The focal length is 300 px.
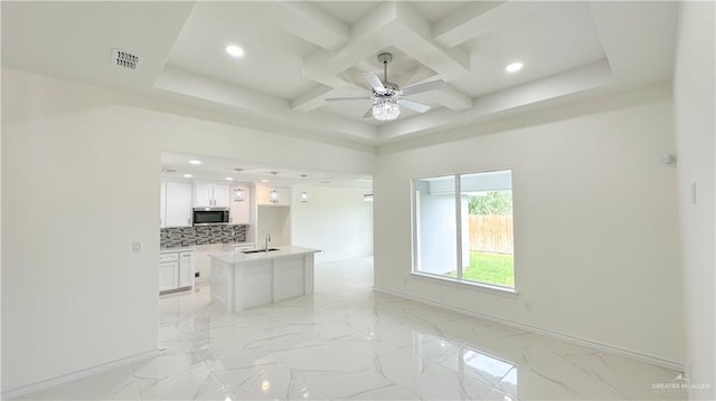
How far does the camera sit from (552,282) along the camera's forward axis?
3.87 m

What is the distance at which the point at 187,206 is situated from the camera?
700 centimetres

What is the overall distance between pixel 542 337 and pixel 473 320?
889 millimetres

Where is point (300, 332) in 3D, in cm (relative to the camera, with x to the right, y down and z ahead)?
(-76, 175, 404)

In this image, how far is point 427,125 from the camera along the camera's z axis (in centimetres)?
489

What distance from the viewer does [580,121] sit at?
145 inches

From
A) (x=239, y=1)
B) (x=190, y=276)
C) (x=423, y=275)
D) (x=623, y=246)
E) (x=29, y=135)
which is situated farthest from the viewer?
(x=190, y=276)

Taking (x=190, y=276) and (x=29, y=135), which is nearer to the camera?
(x=29, y=135)

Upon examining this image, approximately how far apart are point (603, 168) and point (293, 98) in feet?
13.0

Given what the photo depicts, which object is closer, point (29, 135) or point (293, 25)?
point (293, 25)

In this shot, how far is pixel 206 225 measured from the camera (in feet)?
24.6

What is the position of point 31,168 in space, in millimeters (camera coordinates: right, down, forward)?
(-2977, -296, 2783)

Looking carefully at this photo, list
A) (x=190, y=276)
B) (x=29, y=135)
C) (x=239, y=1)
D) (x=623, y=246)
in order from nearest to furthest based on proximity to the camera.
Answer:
(x=239, y=1), (x=29, y=135), (x=623, y=246), (x=190, y=276)

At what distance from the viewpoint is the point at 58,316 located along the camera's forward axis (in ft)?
9.39

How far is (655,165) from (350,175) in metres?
4.44

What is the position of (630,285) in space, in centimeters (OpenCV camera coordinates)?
(296, 92, 331)

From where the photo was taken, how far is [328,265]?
30.5 ft

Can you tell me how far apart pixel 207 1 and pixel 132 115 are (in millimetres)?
1818

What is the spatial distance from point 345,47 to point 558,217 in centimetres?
328

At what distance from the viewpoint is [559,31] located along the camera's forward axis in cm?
271

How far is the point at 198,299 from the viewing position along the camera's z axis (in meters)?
5.64

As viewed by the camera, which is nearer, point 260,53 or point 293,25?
point 293,25

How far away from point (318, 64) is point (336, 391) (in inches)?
120
